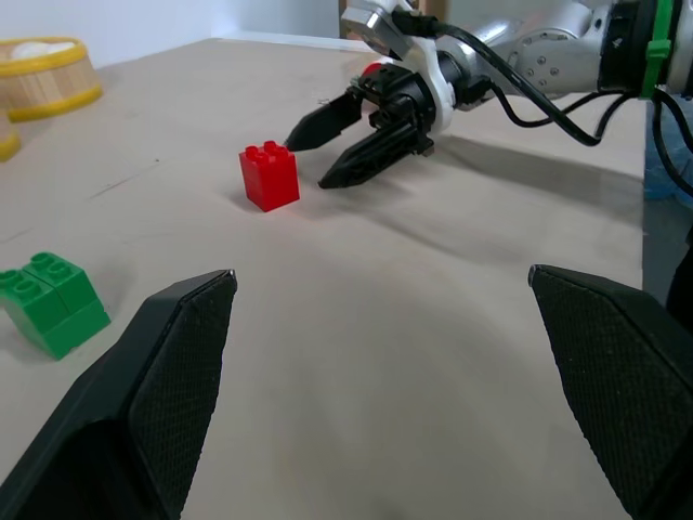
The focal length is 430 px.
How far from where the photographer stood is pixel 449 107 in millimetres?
306

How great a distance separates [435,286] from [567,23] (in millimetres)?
206

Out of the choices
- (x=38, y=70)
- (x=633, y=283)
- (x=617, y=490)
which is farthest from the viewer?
(x=38, y=70)

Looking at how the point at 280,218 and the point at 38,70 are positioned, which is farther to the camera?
the point at 38,70

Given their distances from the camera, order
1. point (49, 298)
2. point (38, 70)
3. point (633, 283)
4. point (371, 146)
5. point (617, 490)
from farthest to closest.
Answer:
1. point (38, 70)
2. point (371, 146)
3. point (633, 283)
4. point (49, 298)
5. point (617, 490)

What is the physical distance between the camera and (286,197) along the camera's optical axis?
1.049 ft

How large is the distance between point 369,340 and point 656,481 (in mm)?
156

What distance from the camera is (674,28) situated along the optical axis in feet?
0.828

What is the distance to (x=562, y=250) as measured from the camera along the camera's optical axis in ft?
0.882

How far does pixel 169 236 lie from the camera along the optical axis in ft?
0.973

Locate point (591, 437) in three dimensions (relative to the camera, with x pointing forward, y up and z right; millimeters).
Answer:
(77, -32, 45)

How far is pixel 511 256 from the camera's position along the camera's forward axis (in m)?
0.266

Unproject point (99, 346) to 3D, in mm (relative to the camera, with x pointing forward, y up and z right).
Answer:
(219, -44, -129)

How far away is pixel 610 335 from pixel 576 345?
1.1cm

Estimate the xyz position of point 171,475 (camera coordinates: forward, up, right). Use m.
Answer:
(0.066, -0.033, -0.028)

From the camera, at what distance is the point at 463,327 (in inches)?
8.60

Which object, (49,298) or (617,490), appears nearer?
(617,490)

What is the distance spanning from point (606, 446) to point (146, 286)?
0.246 m

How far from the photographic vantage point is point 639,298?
0.238ft

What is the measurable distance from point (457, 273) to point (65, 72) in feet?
1.804

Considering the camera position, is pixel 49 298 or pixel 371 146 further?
pixel 371 146

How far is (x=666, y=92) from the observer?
280mm

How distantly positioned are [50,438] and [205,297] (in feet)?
0.114
